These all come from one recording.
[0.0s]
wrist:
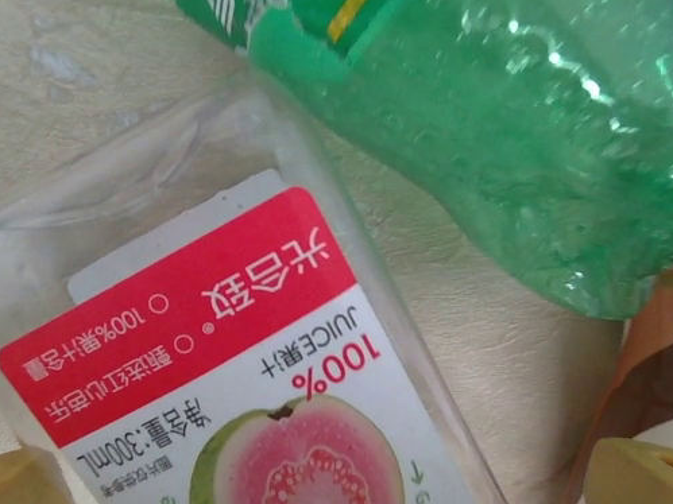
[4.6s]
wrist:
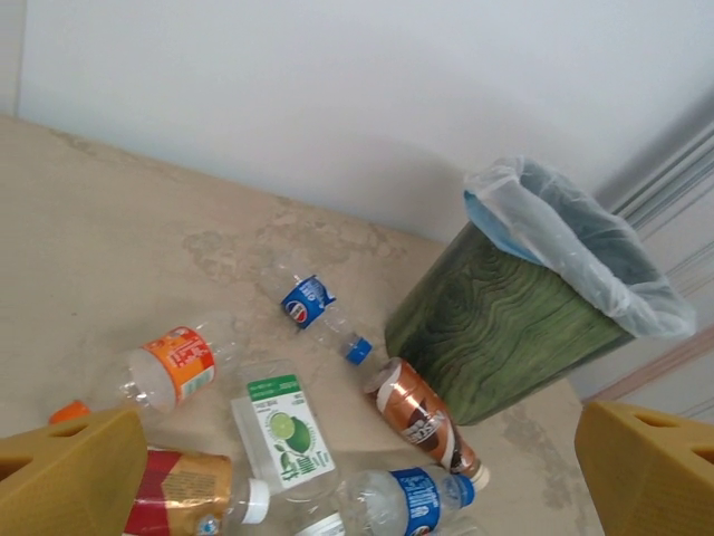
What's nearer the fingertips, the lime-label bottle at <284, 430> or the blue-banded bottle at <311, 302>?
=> the lime-label bottle
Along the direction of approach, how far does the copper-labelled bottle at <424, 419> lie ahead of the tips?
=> about 26.7 centimeters
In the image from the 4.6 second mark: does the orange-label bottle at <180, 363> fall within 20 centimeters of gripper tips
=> no
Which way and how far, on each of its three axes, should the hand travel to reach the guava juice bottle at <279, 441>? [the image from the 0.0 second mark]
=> left by 0.6 centimeters, then up by 1.4 centimeters, then back by 0.8 centimeters
